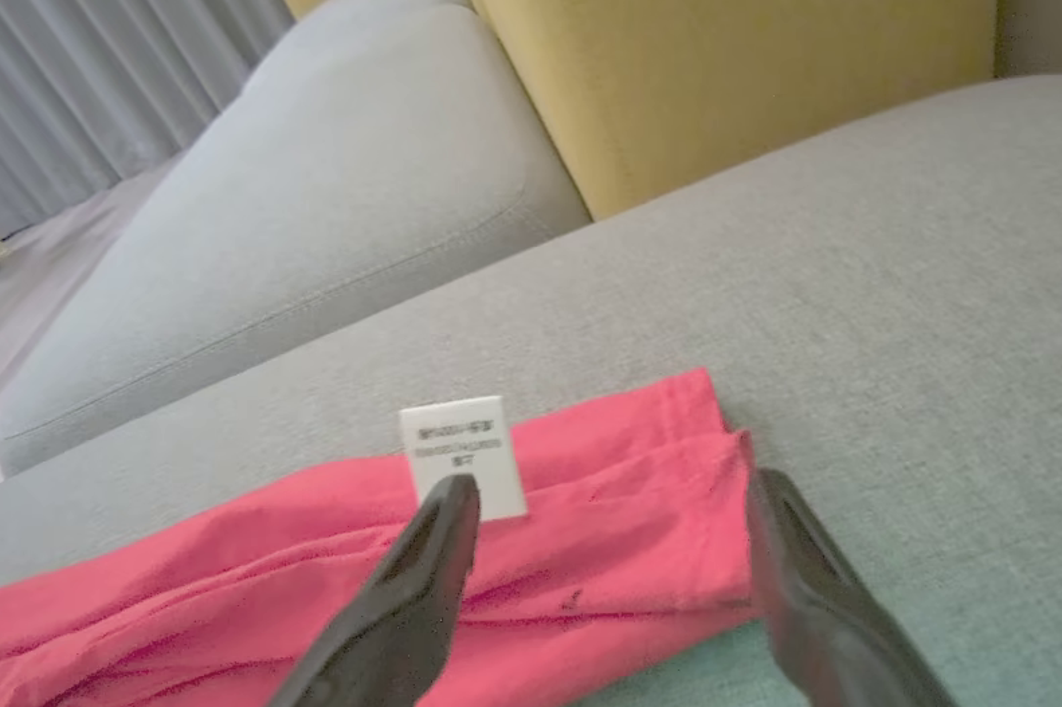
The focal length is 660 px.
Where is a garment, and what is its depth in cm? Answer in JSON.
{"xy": [97, 672], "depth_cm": 18.5}
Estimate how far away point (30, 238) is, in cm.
303.0
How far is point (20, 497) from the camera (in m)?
0.353
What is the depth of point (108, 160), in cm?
317.1
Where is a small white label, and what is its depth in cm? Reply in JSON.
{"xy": [455, 431], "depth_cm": 15.7}
